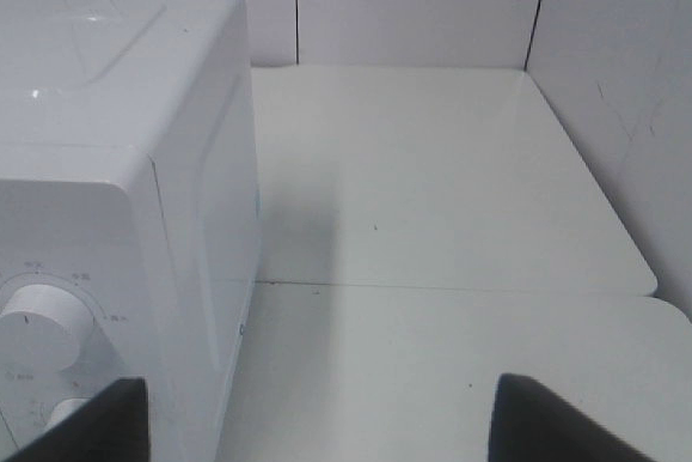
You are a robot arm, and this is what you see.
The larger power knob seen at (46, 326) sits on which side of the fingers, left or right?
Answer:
Left, I think.
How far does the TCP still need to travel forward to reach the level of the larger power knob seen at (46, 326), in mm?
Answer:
That'd be 128 millimeters.
